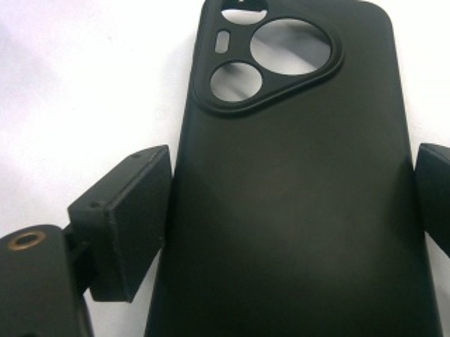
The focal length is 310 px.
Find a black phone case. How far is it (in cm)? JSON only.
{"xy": [294, 260], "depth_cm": 7.4}
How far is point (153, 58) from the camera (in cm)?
12.7
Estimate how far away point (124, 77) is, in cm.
12.2
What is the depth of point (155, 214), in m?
0.07
